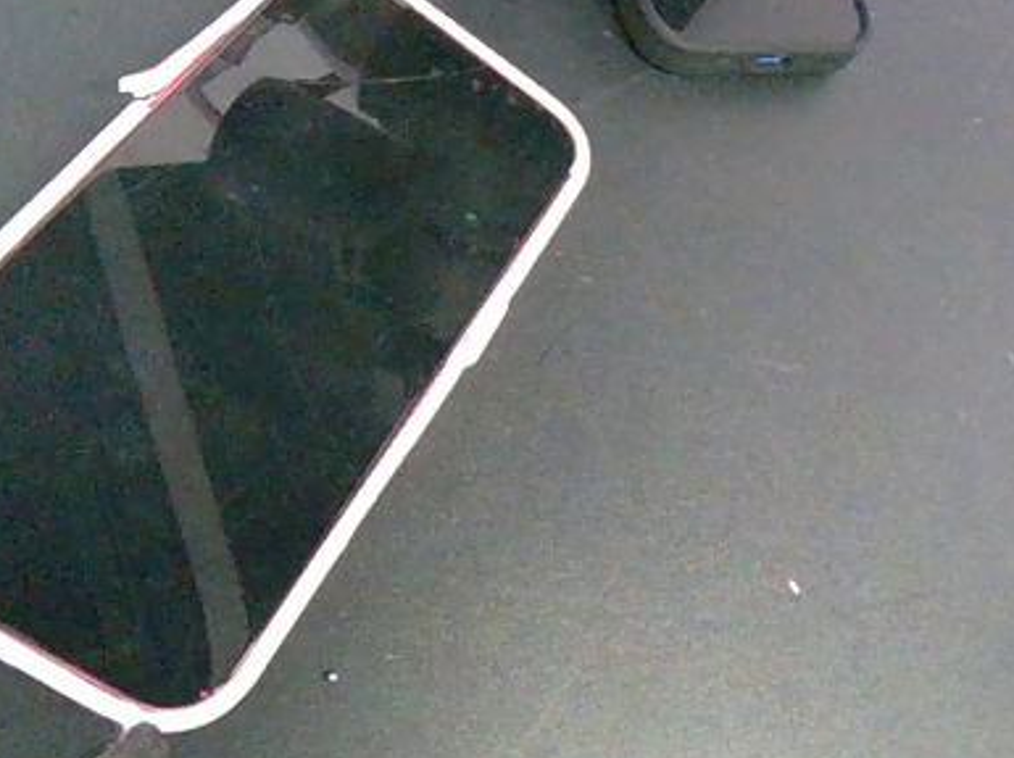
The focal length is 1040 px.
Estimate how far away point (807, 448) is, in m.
0.248
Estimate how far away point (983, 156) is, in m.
0.311
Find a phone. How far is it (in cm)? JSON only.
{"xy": [114, 454], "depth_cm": 16.9}
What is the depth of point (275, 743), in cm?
17.6
